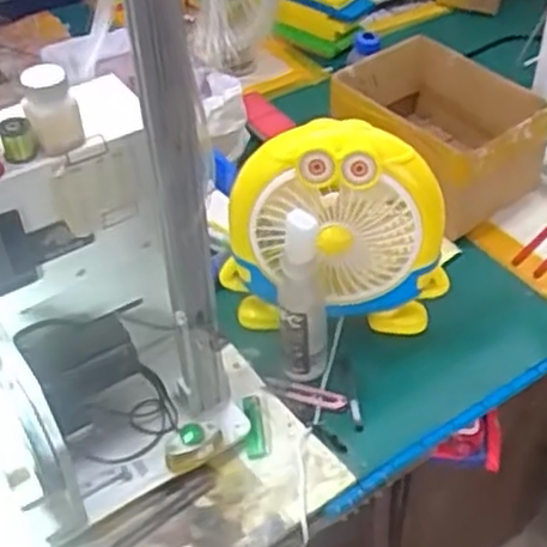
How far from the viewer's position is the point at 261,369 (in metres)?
0.979

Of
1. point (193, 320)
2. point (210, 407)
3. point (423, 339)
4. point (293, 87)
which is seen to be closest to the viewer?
point (193, 320)

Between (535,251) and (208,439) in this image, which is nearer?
(208,439)

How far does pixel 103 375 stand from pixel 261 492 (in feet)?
0.664

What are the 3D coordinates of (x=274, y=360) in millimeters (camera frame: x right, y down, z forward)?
(2, 99, 949)

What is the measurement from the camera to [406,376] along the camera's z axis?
959 millimetres

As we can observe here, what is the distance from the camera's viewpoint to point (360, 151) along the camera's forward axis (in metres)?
0.845

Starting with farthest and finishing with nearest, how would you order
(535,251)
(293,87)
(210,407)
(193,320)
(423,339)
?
(293,87) → (535,251) → (423,339) → (210,407) → (193,320)

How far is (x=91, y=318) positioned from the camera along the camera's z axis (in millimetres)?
900

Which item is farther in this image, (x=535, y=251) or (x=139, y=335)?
(x=535, y=251)

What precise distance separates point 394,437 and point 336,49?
789mm

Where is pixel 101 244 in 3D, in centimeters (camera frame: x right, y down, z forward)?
(-16.3, -2.8, 80.1)

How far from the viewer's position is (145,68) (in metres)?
0.682

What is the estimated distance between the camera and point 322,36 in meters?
1.421

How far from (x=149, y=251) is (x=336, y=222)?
0.214 m

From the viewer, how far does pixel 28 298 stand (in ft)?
2.604

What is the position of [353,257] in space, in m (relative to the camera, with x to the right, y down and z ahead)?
(0.092, -0.018, 0.945)

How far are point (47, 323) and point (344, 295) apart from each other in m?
0.332

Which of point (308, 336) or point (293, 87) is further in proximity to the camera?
point (293, 87)

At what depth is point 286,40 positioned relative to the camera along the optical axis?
4.605ft

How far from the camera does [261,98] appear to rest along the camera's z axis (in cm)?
139.0

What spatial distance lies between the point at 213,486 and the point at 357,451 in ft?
0.504

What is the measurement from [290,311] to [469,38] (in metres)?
0.897
